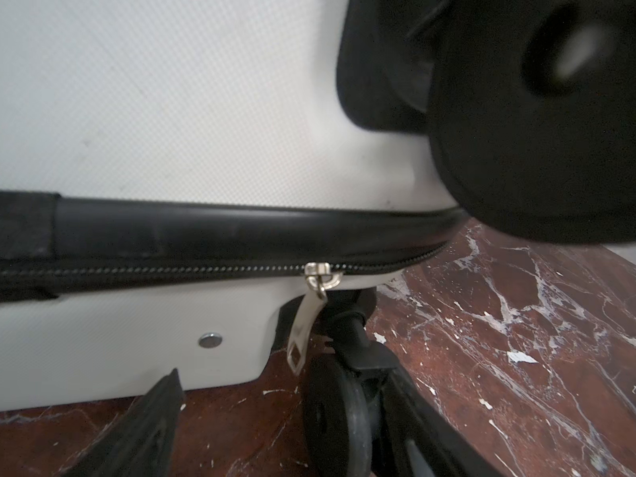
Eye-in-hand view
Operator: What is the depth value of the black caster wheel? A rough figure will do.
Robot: That's 12 cm.
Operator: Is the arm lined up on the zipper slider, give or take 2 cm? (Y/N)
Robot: N
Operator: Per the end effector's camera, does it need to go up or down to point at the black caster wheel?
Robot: Down from the camera's view.
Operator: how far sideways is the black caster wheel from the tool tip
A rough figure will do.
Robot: Best guess: 3 cm right.
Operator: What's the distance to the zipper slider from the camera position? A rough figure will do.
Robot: Maybe 9 cm.
